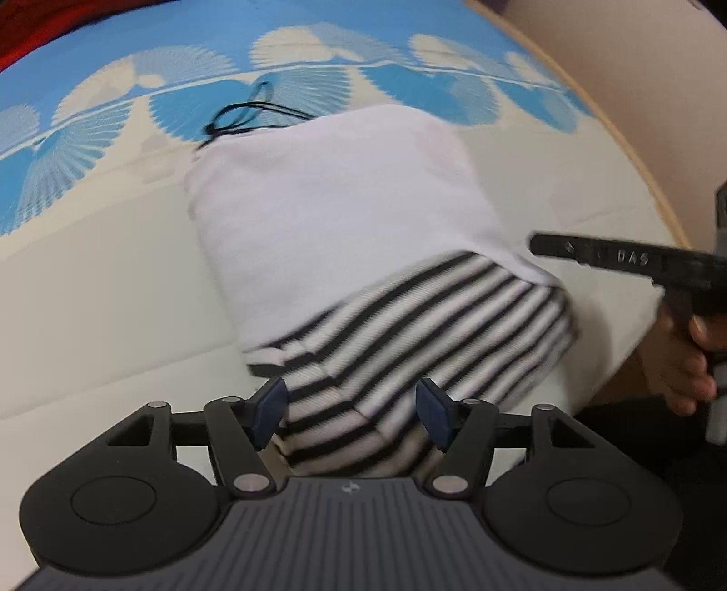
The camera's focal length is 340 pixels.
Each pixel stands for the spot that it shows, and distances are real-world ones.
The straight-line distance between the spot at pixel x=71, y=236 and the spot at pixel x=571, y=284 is 0.525 m.
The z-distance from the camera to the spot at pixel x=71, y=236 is 0.219 m.
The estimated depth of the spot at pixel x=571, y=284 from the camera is 0.337 m.
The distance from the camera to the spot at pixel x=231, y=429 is 0.080 m.
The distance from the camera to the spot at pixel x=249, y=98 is 0.336 m.
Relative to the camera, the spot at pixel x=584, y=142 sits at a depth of 0.530 m.
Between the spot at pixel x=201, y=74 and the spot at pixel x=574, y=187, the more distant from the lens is the spot at pixel x=574, y=187.
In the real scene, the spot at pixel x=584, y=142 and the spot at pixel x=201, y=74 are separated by 0.714 m, point to point.
